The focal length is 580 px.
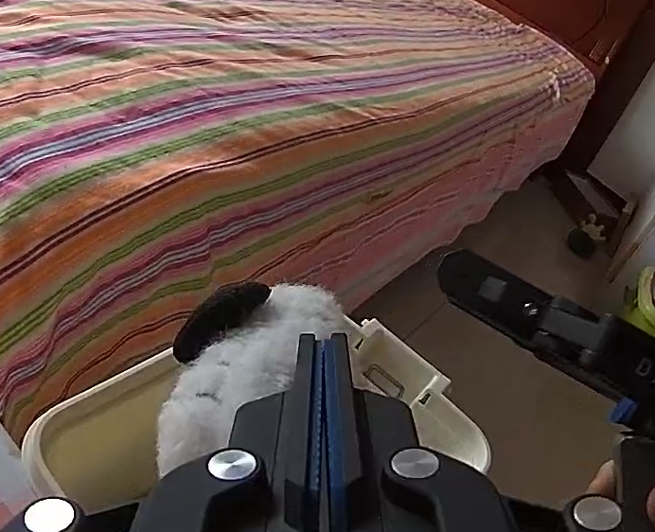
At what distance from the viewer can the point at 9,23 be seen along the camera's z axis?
473 millimetres

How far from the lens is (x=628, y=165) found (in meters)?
1.990

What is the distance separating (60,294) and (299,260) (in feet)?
1.079

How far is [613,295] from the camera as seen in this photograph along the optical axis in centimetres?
141.1

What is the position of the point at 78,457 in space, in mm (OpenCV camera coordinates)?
(-114, 91, 242)

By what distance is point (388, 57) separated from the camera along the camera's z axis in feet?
2.916

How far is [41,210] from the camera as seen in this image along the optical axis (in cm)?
33.6

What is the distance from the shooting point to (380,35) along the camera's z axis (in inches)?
38.23

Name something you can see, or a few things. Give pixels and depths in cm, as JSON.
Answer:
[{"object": "cream bin", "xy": [459, 436], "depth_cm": 33.9}, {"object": "white plush panda", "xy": [227, 375], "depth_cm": 13.4}]

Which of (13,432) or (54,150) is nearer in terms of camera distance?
(13,432)

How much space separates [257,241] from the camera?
532 mm

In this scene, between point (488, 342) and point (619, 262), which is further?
point (619, 262)

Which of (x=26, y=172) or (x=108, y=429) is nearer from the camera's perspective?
(x=108, y=429)

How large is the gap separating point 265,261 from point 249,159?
0.116m

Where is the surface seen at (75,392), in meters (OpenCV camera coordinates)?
(-0.169, 0.089, 0.363)

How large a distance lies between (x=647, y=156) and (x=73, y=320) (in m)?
2.140

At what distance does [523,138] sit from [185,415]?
1.261 metres

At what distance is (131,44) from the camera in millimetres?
522
